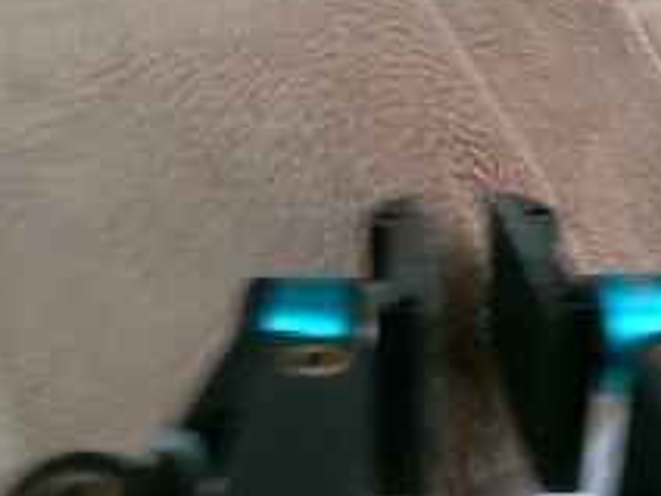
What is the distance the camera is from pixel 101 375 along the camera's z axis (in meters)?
0.158

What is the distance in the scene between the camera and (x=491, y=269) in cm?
10.9

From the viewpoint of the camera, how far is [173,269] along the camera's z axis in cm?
16.2

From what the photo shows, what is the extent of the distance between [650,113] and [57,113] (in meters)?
0.182

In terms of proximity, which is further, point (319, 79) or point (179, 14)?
point (179, 14)

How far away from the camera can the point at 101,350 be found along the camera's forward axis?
162mm

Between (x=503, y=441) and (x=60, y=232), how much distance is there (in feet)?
0.393

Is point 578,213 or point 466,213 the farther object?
point 578,213

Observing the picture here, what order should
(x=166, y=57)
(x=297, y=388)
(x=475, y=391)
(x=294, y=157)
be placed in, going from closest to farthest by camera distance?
1. (x=297, y=388)
2. (x=475, y=391)
3. (x=294, y=157)
4. (x=166, y=57)

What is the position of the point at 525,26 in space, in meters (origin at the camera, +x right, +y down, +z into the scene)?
(0.066, -0.075, 0.221)

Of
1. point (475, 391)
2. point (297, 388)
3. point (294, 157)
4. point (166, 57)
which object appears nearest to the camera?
point (297, 388)

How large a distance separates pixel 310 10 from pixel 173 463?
13.3 cm

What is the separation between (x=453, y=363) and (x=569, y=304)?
0.158 feet

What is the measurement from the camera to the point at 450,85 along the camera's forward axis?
152 millimetres

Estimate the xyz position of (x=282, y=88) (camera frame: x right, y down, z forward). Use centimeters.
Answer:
(-1.1, -3.8, 16.1)

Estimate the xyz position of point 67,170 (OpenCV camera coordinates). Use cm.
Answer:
(-6.7, -2.0, 18.0)

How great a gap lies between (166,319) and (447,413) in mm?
69

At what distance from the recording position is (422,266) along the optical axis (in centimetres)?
8.7

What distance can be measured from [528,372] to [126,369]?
0.100 meters

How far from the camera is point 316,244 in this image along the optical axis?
14.1cm

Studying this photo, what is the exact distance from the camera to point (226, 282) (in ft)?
0.499

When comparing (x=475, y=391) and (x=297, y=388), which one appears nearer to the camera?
(x=297, y=388)

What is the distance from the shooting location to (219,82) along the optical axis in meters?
0.168
